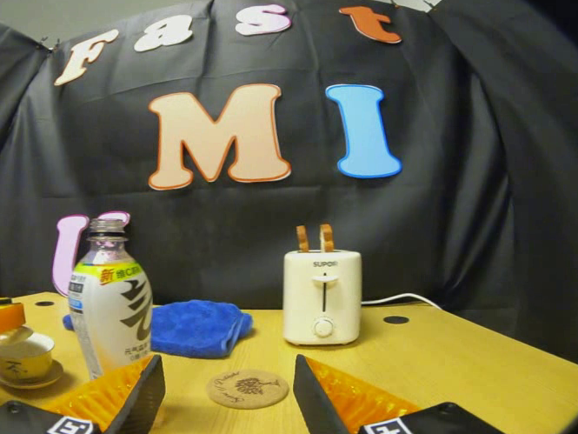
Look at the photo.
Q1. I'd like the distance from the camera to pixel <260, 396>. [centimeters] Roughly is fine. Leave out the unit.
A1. 28

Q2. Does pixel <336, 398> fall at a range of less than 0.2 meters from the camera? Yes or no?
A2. Yes.

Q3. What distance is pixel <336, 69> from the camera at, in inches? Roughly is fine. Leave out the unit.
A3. 31

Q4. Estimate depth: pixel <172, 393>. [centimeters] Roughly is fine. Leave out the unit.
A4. 27

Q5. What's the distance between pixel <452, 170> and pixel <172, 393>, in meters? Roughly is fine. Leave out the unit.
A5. 0.90

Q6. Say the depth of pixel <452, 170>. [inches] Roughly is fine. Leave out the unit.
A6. 29

